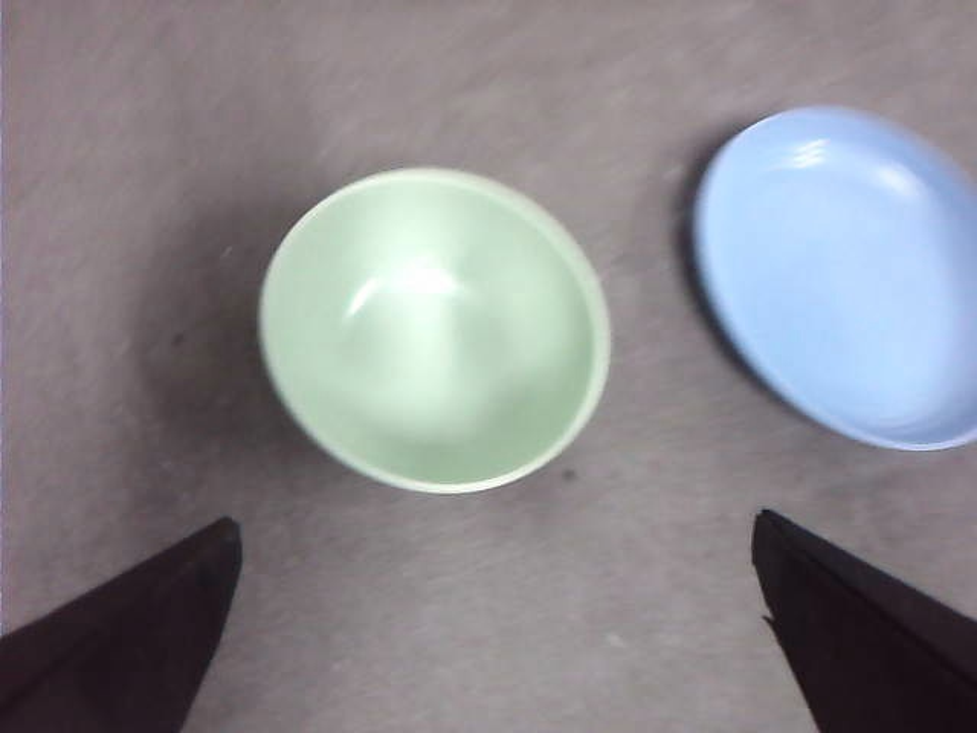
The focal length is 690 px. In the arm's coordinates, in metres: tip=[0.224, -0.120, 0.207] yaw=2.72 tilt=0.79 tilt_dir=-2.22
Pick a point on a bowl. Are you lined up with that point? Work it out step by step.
Bowl: at (437, 327)
Going straight down, the gripper lands at: (407, 611)
Error right in the image ≈ 0.008 m
Error up in the image ≈ 0.131 m
Image right, in the arm's axes = (cos(yaw), sin(yaw)) = (cos(2.72), sin(2.72)) = (-0.912, 0.409)
Image up, in the arm's axes = (-sin(yaw), cos(yaw)) = (-0.409, -0.912)
Move = error right · image right + error up · image up = 0.008 · (-0.912, 0.409) + 0.131 · (-0.409, -0.912) = (-0.061, -0.116) m
Target = tip + move = (0.224, -0.120) + (-0.061, -0.116) = (0.163, -0.236) m
Length of the move = √((-0.061)² + (-0.116)²) = 0.131 m
Lined up (within 0.02 m)? 0.131 ≥ 0.02, so no
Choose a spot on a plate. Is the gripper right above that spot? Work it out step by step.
Plate: at (848, 277)
Going straight down, the gripper lands at: (407, 611)
Error right in the image ≈ 0.239 m
Error up in the image ≈ 0.181 m
Image right, in the arm's axes = (cos(yaw), sin(yaw)) = (cos(2.72), sin(2.72)) = (-0.912, 0.409)
Image up, in the arm's axes = (-sin(yaw), cos(yaw)) = (-0.409, -0.912)
Move = error right · image right + error up · image up = 0.239 · (-0.912, 0.409) + 0.181 · (-0.409, -0.912) = (-0.292, -0.067) m
Target = tip + move = (0.224, -0.120) + (-0.292, -0.067) = (-0.068, -0.187) m
Length of the move = √((-0.292)² + (-0.067)²) = 0.300 m
Lined up (within 0.02 m)? 0.300 ≥ 0.02, so no
